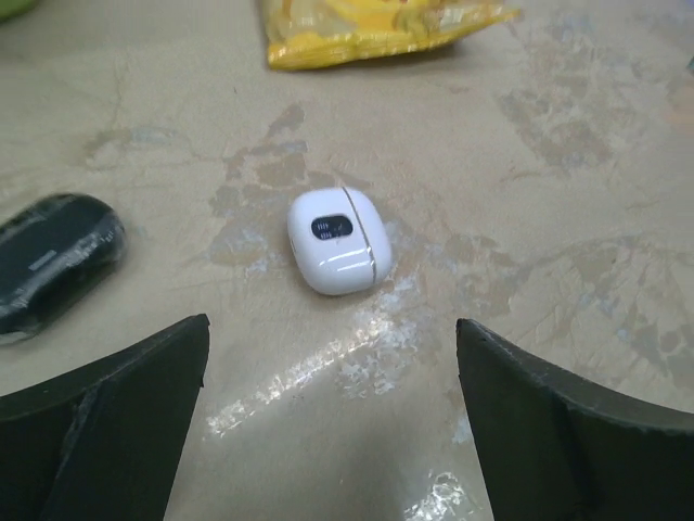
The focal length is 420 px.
**How wide does the white charging case @ 341,244 measure?
1) 7 centimetres 2) 4 centimetres 3) 3 centimetres 4) 2 centimetres**
2) 4 centimetres

